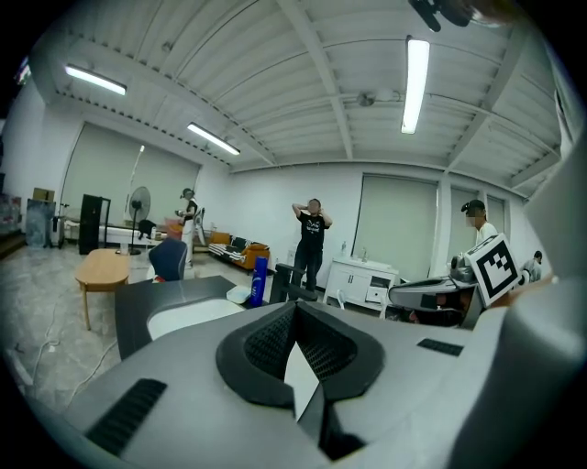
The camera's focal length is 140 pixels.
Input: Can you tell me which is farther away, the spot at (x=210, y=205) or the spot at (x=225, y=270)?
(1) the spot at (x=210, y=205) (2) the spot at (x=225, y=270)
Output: (1)
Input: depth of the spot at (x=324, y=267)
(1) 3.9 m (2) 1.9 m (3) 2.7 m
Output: (3)
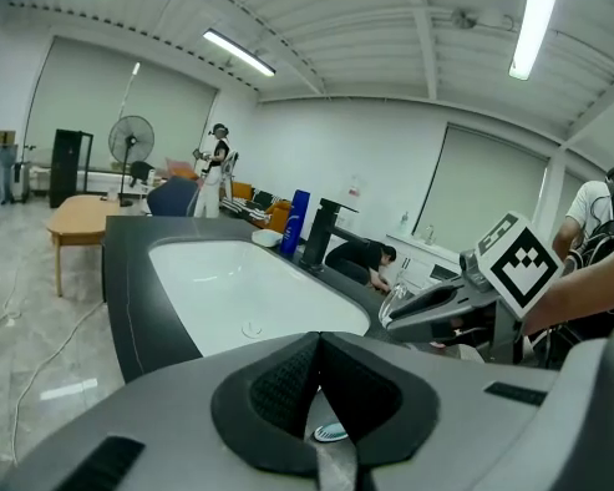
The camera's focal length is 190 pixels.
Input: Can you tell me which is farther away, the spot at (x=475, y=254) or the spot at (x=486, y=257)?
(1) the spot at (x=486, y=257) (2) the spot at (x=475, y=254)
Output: (2)
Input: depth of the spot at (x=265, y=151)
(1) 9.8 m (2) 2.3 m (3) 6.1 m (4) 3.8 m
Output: (4)
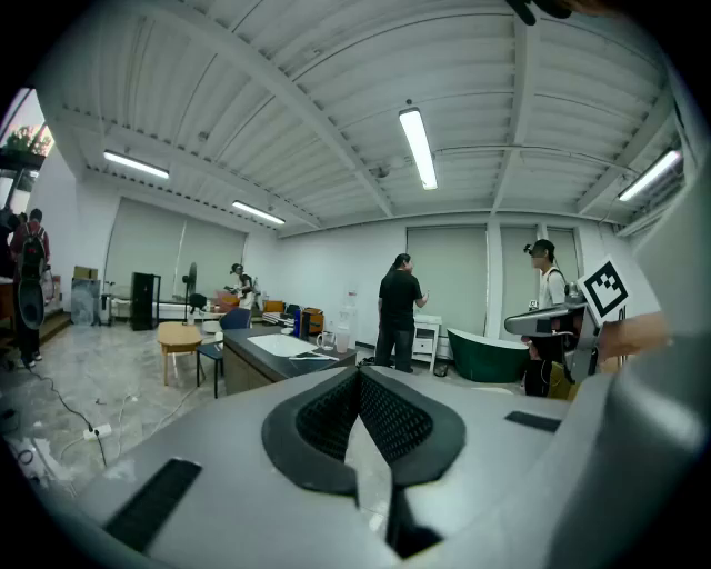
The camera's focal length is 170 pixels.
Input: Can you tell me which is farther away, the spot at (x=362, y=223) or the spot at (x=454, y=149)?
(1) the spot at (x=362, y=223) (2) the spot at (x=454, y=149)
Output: (1)
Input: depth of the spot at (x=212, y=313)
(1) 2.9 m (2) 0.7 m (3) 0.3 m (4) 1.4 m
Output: (1)
